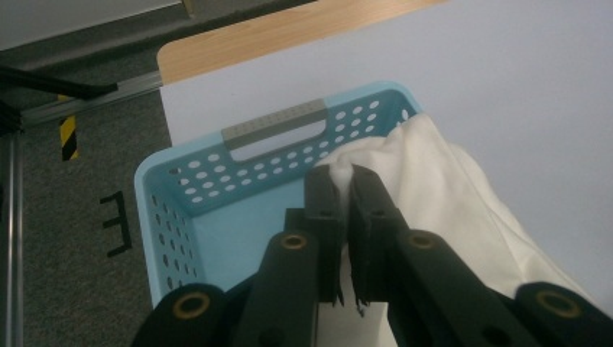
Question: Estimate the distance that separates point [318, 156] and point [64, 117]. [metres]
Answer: About 1.188 m apart.

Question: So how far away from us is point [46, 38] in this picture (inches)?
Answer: 45.0 in or so.

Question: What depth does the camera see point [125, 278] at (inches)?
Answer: Around 33.3 in.

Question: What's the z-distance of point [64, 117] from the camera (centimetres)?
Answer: Point [64, 117] sits about 108.6 cm away.

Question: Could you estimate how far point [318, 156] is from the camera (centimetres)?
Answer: Depth: 28.5 cm.

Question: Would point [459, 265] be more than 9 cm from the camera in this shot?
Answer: nope

